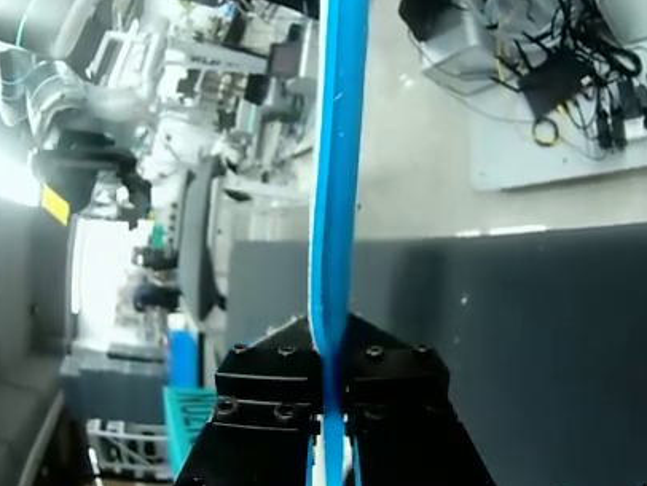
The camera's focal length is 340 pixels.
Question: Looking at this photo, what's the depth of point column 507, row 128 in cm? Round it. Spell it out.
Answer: Eighty-four centimetres.

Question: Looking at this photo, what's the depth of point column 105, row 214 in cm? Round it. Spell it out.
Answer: One hundred thirty-eight centimetres.

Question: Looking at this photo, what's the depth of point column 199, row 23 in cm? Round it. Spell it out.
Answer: Two hundred twenty-three centimetres.

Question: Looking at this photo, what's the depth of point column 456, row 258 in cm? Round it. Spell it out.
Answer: Twenty-three centimetres.

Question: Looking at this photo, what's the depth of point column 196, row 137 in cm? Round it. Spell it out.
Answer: Four hundred five centimetres.

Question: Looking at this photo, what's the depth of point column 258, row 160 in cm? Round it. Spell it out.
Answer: Three hundred four centimetres.

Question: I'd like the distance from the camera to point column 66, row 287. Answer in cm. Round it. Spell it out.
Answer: Four hundred thirty-five centimetres.

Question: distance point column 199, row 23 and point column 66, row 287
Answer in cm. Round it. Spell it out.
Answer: Four hundred sixty-six centimetres.

